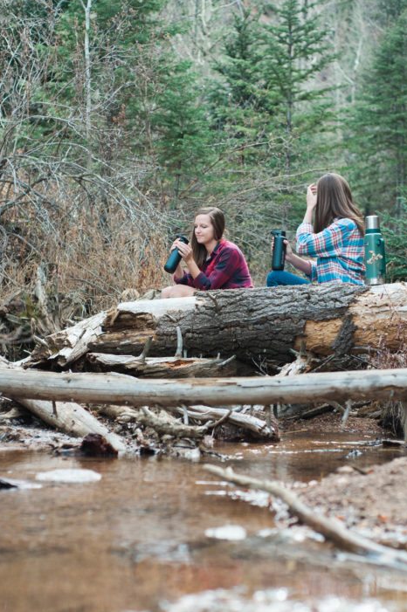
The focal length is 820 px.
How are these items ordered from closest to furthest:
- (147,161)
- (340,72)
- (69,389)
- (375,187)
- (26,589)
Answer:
(26,589)
(69,389)
(147,161)
(375,187)
(340,72)

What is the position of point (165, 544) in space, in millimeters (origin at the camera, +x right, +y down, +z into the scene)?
(-139, 867, 2945)

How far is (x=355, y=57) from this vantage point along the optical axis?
38.8 metres

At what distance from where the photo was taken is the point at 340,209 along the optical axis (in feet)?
26.4

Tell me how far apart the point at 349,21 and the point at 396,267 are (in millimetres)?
32190

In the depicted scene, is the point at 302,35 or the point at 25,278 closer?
the point at 25,278

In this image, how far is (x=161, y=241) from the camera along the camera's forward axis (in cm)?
949

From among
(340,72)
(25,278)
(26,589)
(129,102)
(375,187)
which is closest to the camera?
(26,589)

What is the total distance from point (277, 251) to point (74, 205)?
260 centimetres

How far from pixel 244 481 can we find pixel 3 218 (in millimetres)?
5824

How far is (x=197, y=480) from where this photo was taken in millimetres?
4355

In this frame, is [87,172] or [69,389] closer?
[69,389]

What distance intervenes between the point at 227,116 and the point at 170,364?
1221 centimetres

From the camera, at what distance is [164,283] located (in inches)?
363

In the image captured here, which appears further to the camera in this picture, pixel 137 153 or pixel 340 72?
pixel 340 72

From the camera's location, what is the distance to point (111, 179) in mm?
9998

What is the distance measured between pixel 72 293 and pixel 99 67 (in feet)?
20.4

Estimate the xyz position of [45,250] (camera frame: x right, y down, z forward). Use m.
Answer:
(-1.64, -0.57, 8.66)

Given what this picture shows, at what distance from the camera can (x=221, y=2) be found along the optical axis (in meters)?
32.6

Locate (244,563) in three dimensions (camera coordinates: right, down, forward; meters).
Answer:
(0.14, 0.86, 2.70)

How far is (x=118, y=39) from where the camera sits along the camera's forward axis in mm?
14447

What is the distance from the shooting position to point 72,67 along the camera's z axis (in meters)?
13.7

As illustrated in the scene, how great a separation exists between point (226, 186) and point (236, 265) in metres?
7.48
